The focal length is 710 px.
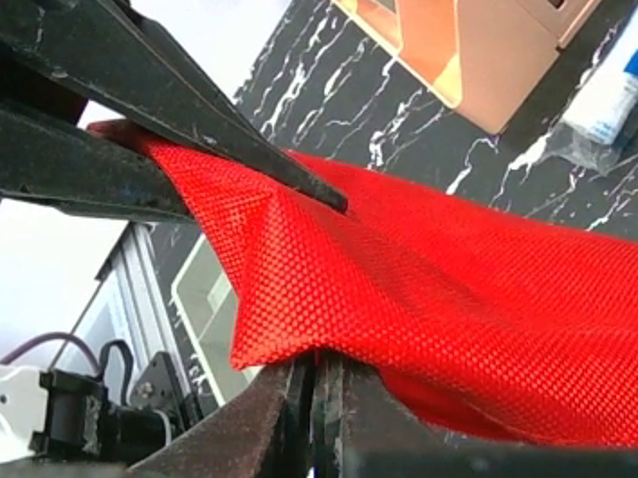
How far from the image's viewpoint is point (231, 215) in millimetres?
141

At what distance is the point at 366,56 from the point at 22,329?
1.868ft

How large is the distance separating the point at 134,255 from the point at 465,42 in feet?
1.785

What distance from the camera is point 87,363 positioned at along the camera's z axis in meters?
0.847

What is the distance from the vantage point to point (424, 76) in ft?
1.626

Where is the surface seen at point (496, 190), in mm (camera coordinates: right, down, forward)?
(110, -30, 434)

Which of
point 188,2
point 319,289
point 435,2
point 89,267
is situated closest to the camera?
point 319,289

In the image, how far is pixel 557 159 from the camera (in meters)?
0.405

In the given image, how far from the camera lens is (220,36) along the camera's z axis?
748mm

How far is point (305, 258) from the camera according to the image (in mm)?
129

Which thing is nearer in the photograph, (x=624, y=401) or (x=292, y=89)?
(x=624, y=401)

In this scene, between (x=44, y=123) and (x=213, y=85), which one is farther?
(x=213, y=85)

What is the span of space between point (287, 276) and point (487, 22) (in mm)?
314

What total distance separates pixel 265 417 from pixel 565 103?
369 millimetres

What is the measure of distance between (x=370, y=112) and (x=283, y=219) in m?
0.439

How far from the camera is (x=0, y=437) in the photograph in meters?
0.504

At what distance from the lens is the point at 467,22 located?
391mm

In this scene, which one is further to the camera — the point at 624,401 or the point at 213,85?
the point at 213,85

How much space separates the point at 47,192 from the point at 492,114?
1.119 feet

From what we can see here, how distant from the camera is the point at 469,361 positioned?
12.4 centimetres

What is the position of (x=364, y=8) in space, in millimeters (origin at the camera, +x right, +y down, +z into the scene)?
(36, -175, 545)

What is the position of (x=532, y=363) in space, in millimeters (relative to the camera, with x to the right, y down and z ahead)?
(39, 23, 128)

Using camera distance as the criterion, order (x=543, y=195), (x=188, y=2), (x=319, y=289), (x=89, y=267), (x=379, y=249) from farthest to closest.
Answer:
(x=89, y=267), (x=188, y=2), (x=543, y=195), (x=379, y=249), (x=319, y=289)
